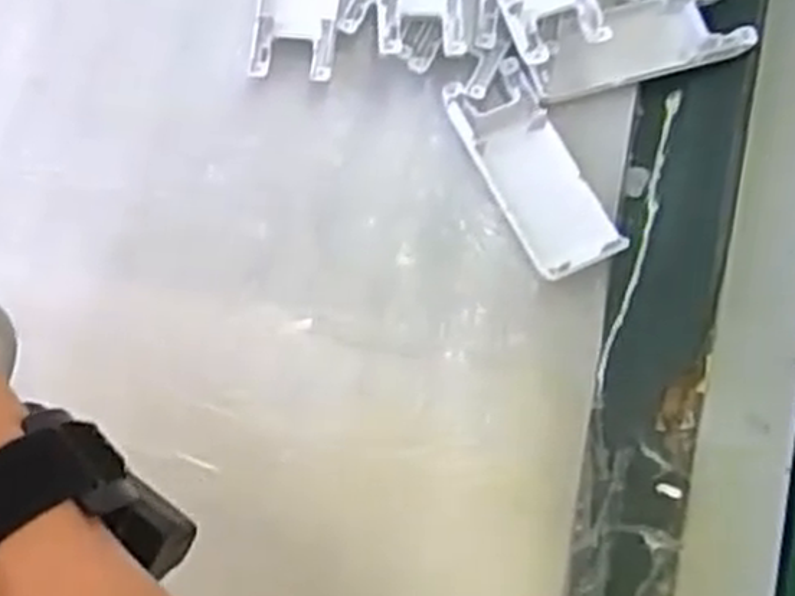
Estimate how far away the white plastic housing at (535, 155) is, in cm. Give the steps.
Endpoints: (455, 83), (572, 274)
Actual size: about 10.3 cm
Apparent size = sqrt((572 - 455)^2 + (274 - 83)^2) = 224 px
Focal length: about 1050 px
Depth = focal length * actual size / apparent size = 1050 * 10.3 / 224 = 48.3 cm
